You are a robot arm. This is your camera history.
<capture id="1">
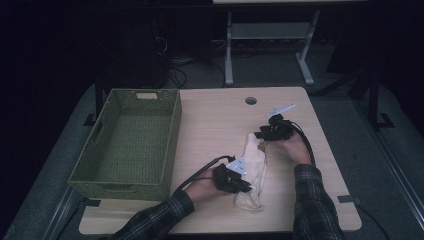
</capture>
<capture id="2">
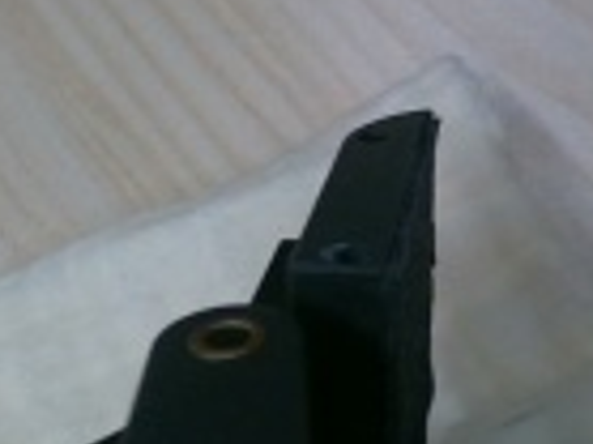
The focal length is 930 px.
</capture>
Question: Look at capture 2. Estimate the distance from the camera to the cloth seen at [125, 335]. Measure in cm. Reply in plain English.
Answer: Close to 14.5 centimeters.

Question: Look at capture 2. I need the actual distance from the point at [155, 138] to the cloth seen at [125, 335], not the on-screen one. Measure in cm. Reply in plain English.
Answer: Roughly 3.2 centimeters in a straight line.

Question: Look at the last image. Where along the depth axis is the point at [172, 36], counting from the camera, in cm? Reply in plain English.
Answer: I'd say 16.3 centimeters.

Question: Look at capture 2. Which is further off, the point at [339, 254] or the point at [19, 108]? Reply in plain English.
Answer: I think the point at [19, 108].

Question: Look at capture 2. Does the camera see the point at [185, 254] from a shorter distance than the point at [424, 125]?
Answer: no

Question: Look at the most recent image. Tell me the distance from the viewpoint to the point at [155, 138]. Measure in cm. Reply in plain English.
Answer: That's 15.6 centimeters.

